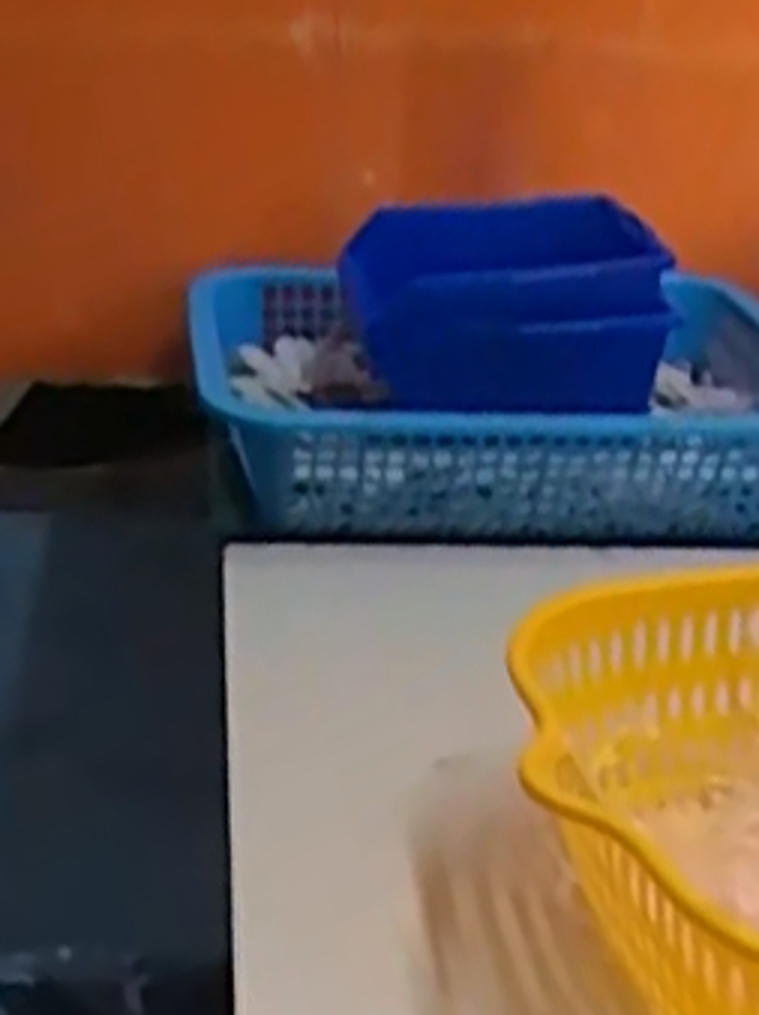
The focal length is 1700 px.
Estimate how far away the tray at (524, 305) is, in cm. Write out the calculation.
Edge pixels: (344, 305), (668, 305)
Physical size ≈ 14.5 cm
Size in the image = 668 − 344 = 324 px
Distance from the camera = focal length × physical size ÷ size in the image = 1700 × 14.5 ÷ 324 = 76.1 cm
